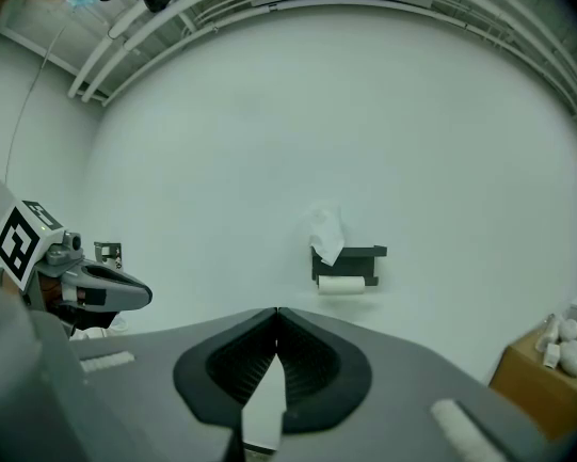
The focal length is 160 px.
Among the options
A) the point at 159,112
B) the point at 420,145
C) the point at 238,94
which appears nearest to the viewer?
the point at 420,145

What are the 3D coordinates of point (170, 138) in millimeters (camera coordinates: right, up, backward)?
(-523, 417, -555)

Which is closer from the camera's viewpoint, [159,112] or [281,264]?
[281,264]

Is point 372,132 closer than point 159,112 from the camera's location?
Yes

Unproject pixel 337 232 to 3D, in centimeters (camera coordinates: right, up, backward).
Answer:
(10.1, -0.2, -32.5)

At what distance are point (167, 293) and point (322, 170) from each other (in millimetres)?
701

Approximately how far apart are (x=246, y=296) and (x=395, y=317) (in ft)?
1.408

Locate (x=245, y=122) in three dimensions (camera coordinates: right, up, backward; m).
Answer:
(-0.144, 0.377, -0.483)

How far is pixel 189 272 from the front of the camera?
0.490m

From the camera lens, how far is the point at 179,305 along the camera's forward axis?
0.493 meters

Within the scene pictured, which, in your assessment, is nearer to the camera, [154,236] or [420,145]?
[420,145]

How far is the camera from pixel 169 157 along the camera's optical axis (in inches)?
21.41

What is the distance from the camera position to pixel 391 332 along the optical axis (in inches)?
14.57

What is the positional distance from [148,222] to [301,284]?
66.0 centimetres

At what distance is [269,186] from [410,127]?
0.482 m

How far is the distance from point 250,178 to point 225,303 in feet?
1.304

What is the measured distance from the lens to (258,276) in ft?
1.467

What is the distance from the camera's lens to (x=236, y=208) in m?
0.470

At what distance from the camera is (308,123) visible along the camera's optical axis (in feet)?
1.459

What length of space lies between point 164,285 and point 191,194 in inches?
14.52

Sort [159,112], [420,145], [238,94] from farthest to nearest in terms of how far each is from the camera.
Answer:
[159,112]
[238,94]
[420,145]

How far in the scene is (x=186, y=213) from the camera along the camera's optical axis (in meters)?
0.505

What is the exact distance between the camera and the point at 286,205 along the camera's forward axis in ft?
1.458
